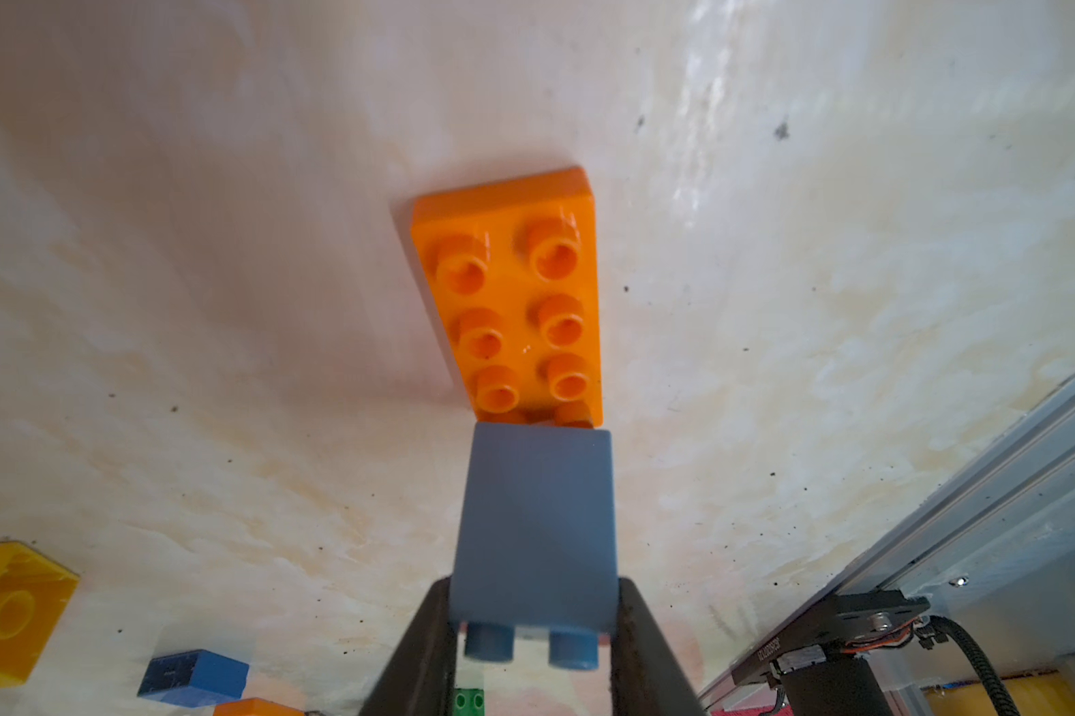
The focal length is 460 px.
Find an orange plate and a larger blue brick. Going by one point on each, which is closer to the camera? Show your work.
Orange plate: pixel (501, 238), depth ~ 8.0 cm
Larger blue brick: pixel (201, 678), depth ~ 24.2 cm
Compare the depths: 8.0 < 24.2
Answer: orange plate
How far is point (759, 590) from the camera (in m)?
0.267
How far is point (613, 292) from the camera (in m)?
0.103
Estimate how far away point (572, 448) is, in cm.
10.1
